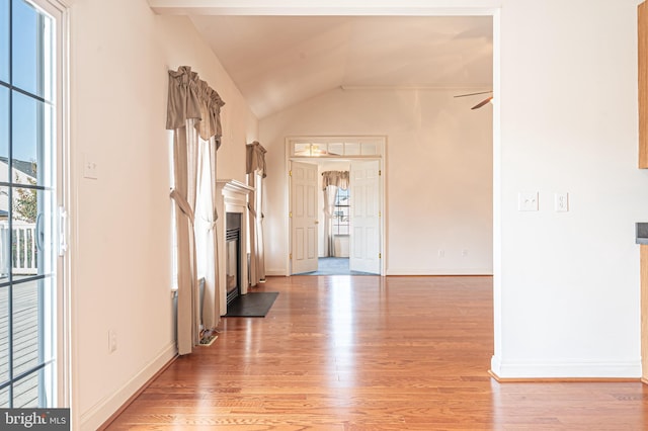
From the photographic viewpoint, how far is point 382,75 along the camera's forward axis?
6578 millimetres

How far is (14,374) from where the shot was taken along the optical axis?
1627 mm

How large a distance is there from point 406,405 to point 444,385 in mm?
393

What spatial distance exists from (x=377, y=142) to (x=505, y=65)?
14.9 feet

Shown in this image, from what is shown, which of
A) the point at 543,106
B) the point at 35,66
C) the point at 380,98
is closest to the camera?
the point at 35,66

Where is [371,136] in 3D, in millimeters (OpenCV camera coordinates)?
(815, -1375, 7223)

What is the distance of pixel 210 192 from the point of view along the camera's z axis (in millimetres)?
3895

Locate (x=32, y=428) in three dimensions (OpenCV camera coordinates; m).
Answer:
(-1.19, 0.87, 1.71)

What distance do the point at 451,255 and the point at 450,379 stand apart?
474 centimetres

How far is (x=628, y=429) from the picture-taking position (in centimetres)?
208

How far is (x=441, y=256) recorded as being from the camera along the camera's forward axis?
7211 mm

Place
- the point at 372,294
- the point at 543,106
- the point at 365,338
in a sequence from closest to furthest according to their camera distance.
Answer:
the point at 543,106
the point at 365,338
the point at 372,294

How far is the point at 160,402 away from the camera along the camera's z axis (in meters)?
2.37

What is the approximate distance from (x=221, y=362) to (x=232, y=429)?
978 millimetres

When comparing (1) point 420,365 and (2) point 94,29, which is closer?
(2) point 94,29

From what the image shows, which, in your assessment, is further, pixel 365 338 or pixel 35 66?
pixel 365 338

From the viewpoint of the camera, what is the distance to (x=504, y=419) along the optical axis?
2180mm

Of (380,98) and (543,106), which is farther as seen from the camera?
(380,98)

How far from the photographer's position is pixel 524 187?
9.00ft

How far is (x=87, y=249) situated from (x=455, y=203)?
626cm

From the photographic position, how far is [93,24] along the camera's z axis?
6.79ft

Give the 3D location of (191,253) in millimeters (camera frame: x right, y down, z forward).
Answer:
(-1022, 294, 3229)

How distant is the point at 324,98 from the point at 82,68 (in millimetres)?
5524
